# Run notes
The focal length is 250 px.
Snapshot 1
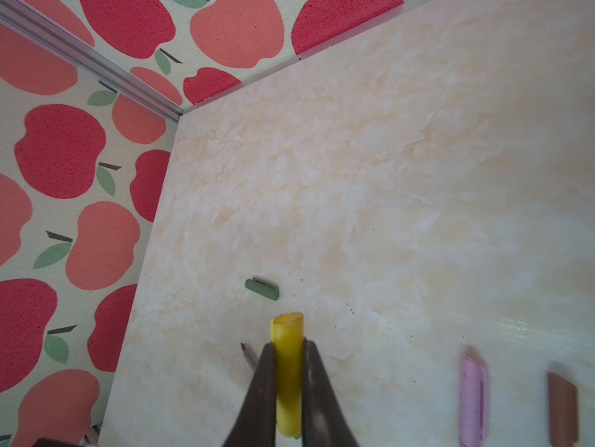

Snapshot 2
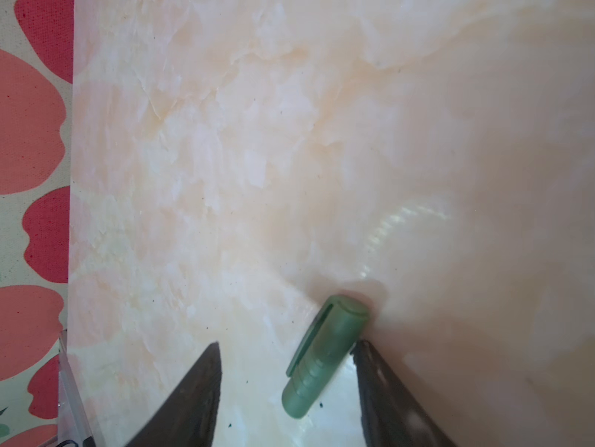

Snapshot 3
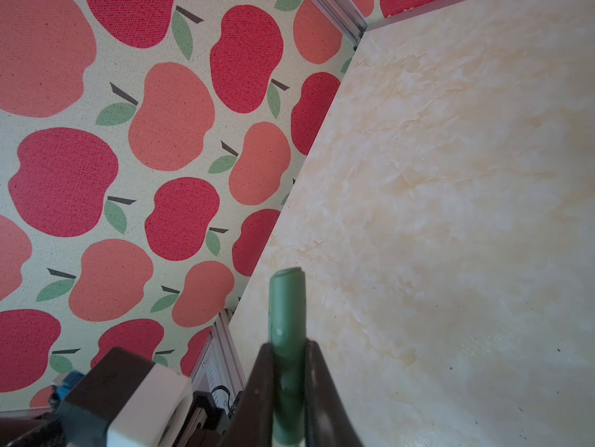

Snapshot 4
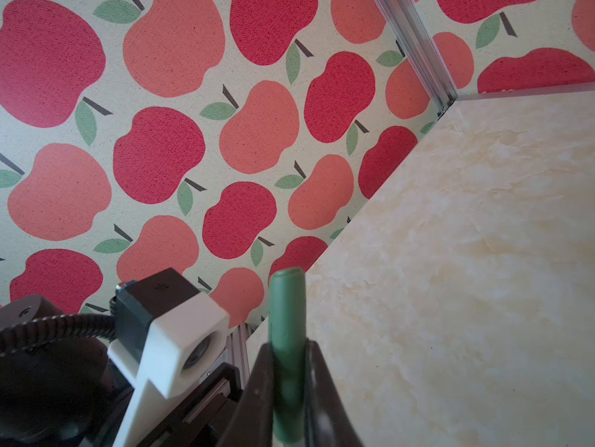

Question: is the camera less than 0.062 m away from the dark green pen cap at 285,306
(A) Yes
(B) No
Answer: B

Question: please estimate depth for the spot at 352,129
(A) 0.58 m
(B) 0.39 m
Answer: A

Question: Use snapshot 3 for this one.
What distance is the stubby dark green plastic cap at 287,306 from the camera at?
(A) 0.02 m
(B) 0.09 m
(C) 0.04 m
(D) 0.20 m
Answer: B

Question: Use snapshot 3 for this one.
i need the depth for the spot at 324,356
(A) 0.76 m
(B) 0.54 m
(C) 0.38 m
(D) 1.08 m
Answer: C

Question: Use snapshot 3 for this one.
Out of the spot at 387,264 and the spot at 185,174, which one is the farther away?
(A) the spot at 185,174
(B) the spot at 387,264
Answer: A

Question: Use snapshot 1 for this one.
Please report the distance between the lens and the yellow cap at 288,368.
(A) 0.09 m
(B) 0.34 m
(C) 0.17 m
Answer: A

